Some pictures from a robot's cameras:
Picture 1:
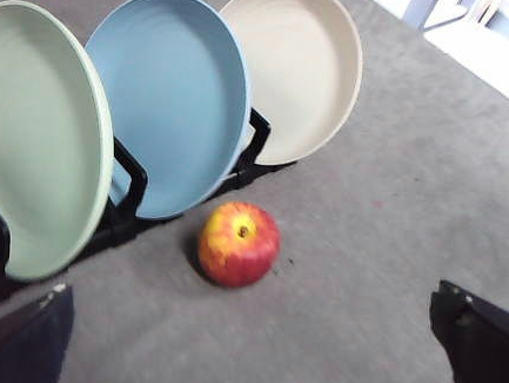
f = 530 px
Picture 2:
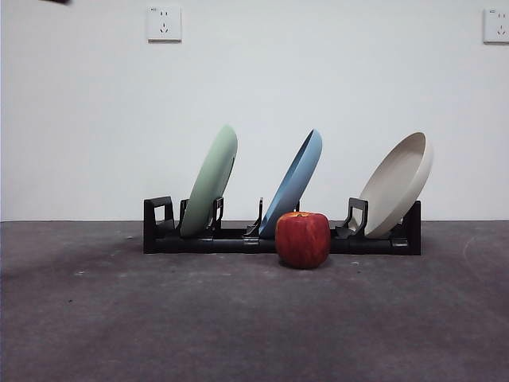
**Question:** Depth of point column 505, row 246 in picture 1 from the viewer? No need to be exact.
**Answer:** 661 millimetres

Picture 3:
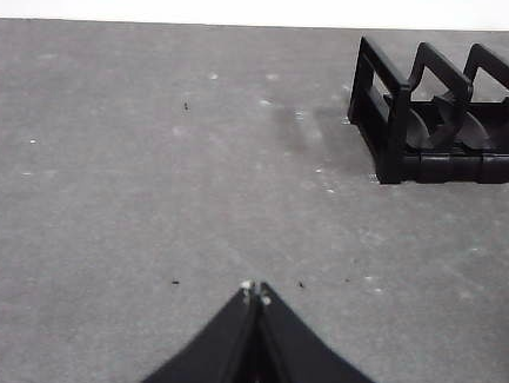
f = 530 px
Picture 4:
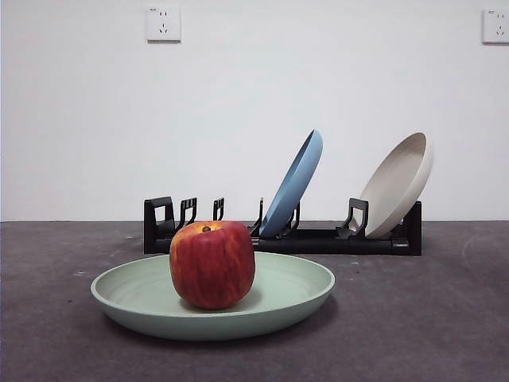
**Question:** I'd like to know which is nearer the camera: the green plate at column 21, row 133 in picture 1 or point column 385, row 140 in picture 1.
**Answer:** the green plate at column 21, row 133 in picture 1

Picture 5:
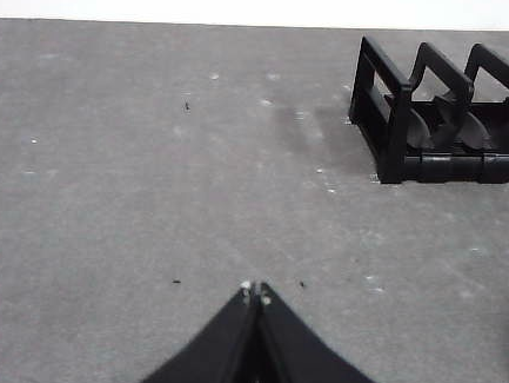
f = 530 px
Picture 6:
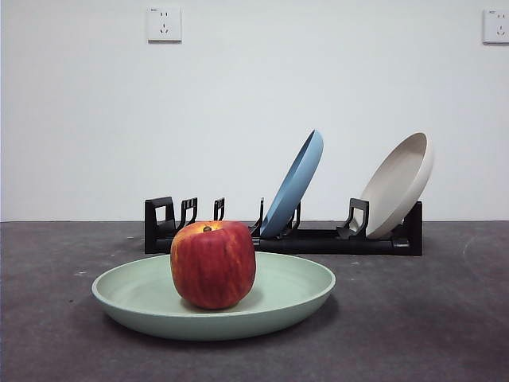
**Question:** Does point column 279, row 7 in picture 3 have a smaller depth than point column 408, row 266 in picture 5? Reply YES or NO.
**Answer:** NO

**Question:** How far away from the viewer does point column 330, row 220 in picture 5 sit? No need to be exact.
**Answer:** 372 millimetres

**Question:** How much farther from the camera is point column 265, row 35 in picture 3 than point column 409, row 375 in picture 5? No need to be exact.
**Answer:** 449 millimetres

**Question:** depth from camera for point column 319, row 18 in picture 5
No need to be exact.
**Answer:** 760 millimetres

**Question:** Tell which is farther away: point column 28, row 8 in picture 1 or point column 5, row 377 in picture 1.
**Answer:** point column 28, row 8 in picture 1

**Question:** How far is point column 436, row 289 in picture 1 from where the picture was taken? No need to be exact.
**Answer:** 577 millimetres

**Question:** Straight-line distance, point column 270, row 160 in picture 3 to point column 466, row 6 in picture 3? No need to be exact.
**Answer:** 498 millimetres

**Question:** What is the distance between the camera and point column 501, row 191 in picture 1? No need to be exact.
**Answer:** 741 millimetres

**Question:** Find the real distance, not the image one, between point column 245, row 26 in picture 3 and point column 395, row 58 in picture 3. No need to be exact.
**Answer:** 215 millimetres

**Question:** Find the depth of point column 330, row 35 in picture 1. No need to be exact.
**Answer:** 591 millimetres

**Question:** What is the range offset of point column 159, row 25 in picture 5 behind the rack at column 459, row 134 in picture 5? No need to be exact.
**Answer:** 302 millimetres

